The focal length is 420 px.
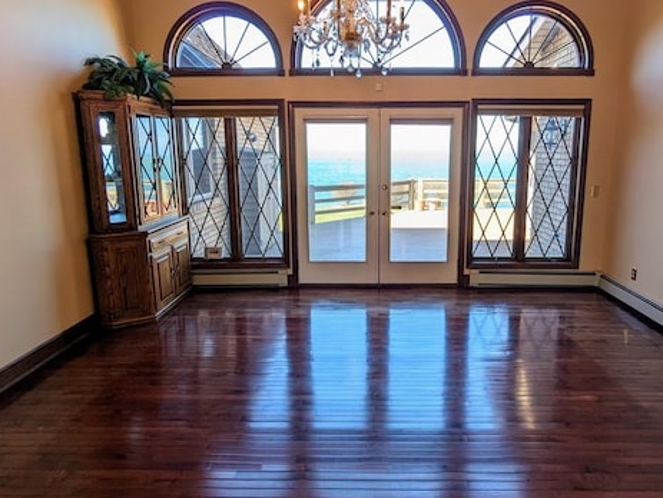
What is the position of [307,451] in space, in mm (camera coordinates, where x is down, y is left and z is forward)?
(1052, 117, 2267)

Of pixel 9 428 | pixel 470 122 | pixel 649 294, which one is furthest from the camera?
pixel 470 122

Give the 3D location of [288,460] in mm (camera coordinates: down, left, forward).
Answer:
(1065, 208, 2212)

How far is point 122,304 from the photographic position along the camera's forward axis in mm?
3931

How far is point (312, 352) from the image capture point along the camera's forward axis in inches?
133

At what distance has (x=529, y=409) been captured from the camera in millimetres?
2513

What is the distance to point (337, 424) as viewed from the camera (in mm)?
2478

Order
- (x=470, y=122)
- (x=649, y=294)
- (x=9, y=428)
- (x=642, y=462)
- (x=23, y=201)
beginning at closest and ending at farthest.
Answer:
(x=642, y=462)
(x=9, y=428)
(x=23, y=201)
(x=649, y=294)
(x=470, y=122)

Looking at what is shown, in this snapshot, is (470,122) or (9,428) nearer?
(9,428)

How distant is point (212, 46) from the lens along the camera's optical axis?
454 centimetres

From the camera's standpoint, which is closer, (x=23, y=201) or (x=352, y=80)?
(x=23, y=201)

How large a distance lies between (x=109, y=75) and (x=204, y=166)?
139cm

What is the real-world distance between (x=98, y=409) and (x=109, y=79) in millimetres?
2575

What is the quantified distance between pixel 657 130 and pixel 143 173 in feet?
15.5

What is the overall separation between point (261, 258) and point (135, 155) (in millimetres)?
1811

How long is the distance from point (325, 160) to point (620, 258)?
334 cm

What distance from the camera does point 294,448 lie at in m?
2.30

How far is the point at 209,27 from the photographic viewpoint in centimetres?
452

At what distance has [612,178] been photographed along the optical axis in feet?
14.2

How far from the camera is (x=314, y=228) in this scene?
4877mm

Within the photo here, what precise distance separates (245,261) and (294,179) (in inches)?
44.5

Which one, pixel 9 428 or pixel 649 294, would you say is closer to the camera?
pixel 9 428

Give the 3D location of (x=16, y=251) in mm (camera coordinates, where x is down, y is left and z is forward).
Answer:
(2, 2161, 3083)
